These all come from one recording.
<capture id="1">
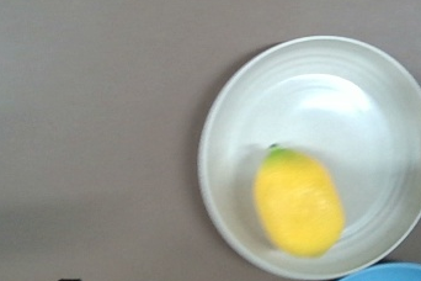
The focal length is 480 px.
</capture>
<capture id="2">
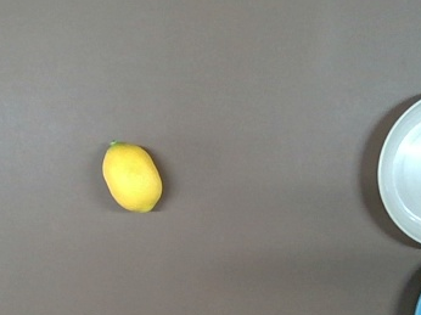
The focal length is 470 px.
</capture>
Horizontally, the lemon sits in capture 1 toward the right.
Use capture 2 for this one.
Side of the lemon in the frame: left.
